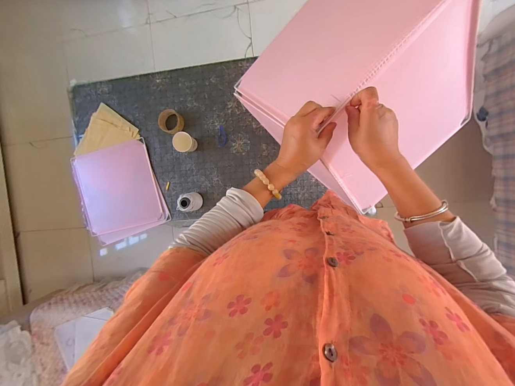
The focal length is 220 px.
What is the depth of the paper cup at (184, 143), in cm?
85.1
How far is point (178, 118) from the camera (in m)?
0.861
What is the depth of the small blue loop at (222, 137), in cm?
88.4
